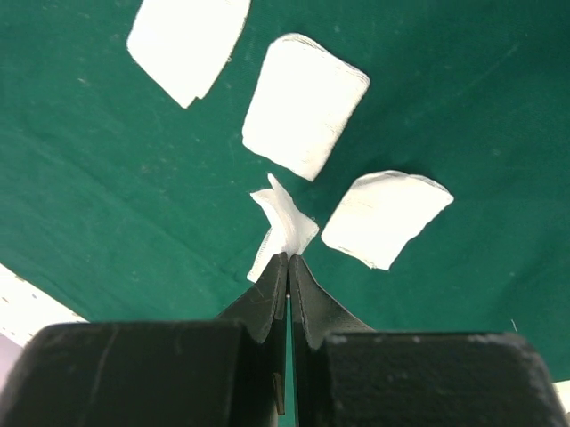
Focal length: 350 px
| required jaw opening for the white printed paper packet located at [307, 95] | 4.9 centimetres |
